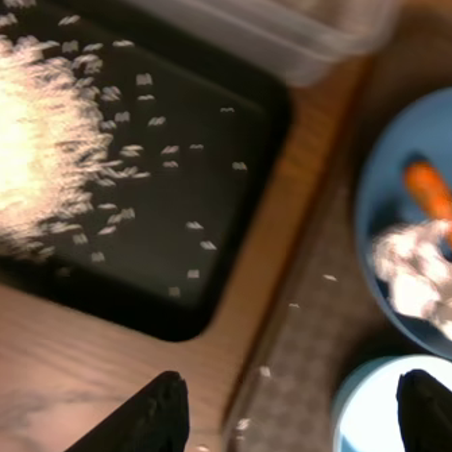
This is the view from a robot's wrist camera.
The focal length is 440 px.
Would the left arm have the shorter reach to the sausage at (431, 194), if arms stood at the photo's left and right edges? No
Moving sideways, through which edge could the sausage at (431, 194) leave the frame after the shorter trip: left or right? Right
